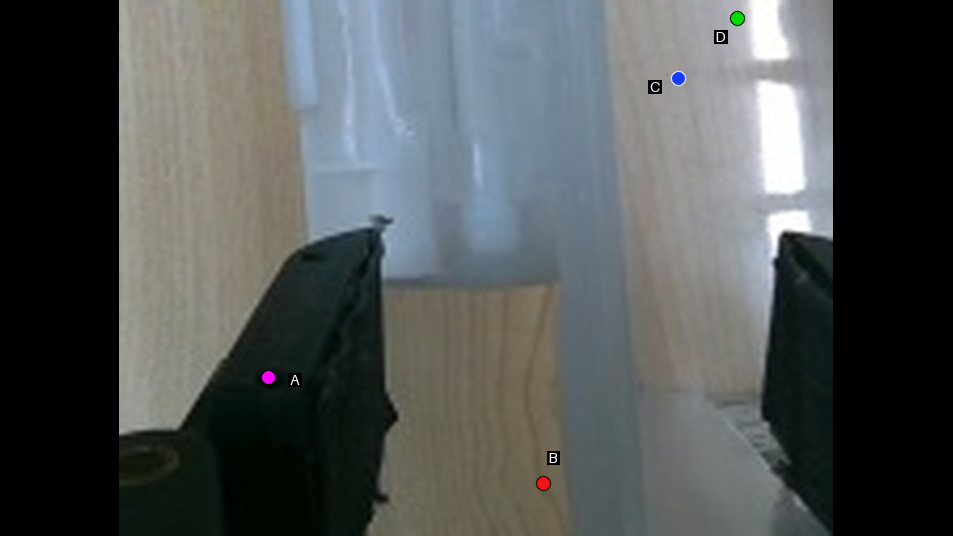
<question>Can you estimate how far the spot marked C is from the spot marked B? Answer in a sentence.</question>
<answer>The Euclidean distance from the spot marked B to the spot marked C measures 7.9 centimeters.</answer>
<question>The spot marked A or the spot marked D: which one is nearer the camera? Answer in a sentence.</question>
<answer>Between the spot marked D and the spot marked A, the nearer to the camera turns out to be the spot marked A.</answer>
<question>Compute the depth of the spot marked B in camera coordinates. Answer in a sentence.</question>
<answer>Seen from the camera, the spot marked B lies at a depth of 17.2 centimeters.</answer>
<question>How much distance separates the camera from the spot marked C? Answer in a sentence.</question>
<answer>Seen from the camera, the spot marked C lies at a depth of 16.6 centimeters.</answer>
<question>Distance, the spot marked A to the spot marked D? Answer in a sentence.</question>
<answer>The 3D distance between the spot marked A and the spot marked D comes to 12.2 centimeters.</answer>
